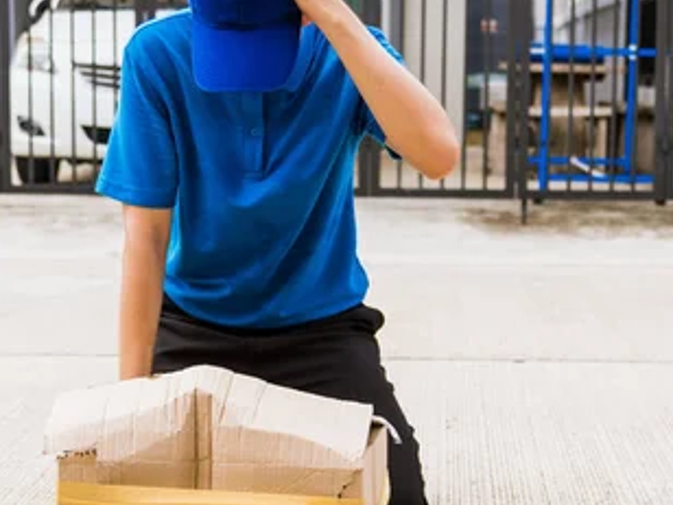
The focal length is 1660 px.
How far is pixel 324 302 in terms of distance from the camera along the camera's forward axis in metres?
3.37

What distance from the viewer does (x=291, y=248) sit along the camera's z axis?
10.8ft

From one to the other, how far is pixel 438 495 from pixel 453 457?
36 centimetres

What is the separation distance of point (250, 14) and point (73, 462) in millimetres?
797

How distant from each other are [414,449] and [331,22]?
1.02 metres

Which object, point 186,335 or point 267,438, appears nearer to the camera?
point 267,438

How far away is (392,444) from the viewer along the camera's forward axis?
329cm

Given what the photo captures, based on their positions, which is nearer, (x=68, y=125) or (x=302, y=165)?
(x=302, y=165)

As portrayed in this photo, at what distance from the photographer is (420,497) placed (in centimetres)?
333

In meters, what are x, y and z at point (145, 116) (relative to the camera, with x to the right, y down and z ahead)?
(-0.35, -0.25, 3.09)

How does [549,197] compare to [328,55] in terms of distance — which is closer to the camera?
[328,55]

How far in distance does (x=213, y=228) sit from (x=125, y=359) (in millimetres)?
299

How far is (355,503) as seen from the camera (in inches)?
107

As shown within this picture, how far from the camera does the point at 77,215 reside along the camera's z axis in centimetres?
943

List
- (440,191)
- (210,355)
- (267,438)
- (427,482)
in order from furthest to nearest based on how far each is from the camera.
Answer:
(440,191) → (427,482) → (210,355) → (267,438)

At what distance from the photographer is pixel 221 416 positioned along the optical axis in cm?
274

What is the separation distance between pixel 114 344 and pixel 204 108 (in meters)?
2.76

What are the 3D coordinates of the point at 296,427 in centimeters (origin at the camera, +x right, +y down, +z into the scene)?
(-7, 29, 275)

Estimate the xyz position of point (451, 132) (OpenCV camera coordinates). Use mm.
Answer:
(204, -213, 2949)

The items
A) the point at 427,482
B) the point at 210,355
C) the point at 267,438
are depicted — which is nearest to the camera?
the point at 267,438

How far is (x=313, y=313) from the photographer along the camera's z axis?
11.0 ft

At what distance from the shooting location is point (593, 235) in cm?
878

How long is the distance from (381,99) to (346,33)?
0.16 metres
